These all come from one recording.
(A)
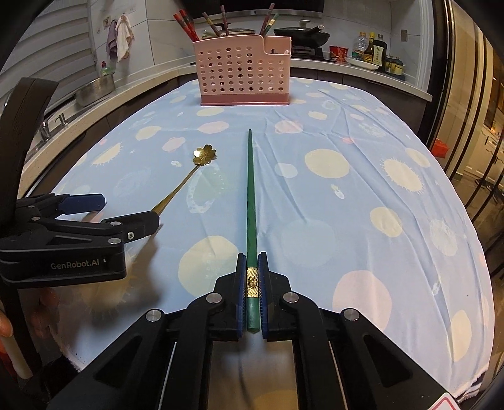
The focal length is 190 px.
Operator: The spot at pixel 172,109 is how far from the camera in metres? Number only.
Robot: 0.363
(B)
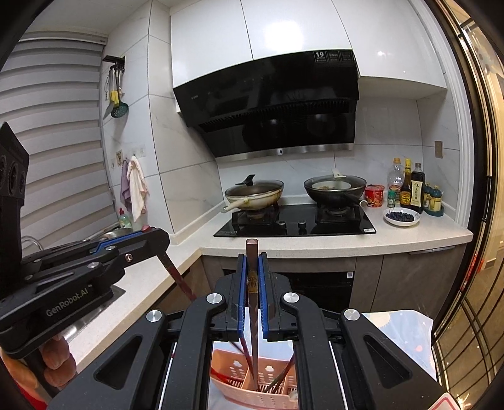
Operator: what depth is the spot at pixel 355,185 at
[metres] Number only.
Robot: 0.823
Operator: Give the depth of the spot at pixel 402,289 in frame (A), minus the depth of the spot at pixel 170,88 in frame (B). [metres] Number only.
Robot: -0.736
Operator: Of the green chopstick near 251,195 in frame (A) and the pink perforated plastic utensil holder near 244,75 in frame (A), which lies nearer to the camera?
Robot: green chopstick
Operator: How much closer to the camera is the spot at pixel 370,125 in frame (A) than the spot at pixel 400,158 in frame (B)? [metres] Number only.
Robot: 0.678
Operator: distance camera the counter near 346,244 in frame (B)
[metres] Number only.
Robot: 0.686
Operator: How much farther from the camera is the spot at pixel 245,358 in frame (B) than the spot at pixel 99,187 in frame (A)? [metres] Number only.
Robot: 0.061
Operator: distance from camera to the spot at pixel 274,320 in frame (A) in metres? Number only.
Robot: 0.066
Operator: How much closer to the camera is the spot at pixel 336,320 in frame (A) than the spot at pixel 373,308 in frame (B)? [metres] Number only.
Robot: 0.662
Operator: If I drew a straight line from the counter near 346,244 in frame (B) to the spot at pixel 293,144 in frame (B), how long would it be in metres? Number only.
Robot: 0.672
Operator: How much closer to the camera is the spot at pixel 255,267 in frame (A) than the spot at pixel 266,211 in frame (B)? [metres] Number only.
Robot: 0.975
